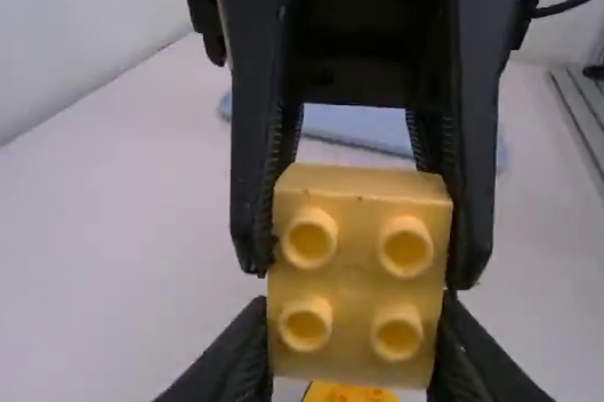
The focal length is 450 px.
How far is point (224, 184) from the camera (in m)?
0.472
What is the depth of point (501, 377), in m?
0.060
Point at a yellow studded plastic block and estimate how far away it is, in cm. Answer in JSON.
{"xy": [356, 275], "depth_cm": 7.7}
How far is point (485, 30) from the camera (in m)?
0.082
